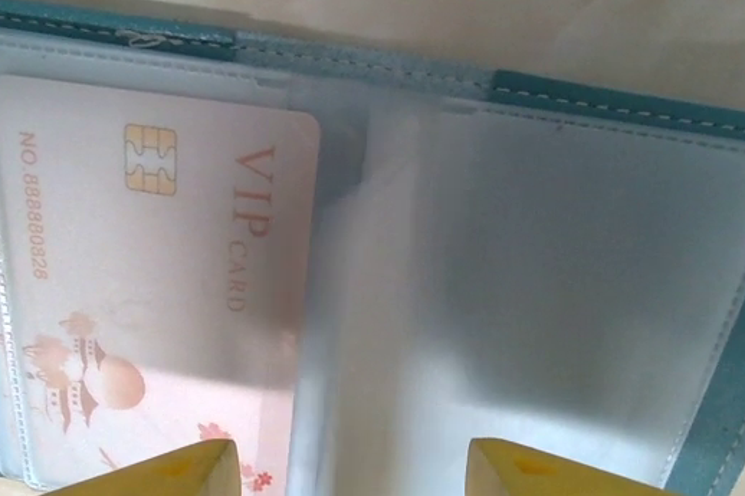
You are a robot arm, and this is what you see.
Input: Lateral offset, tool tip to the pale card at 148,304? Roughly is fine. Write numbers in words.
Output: left by four centimetres
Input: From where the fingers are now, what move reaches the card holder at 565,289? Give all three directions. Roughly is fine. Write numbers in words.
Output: right by four centimetres; up by two centimetres; forward by two centimetres
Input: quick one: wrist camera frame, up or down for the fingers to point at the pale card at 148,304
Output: up
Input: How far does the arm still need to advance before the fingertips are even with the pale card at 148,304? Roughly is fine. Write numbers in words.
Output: two centimetres
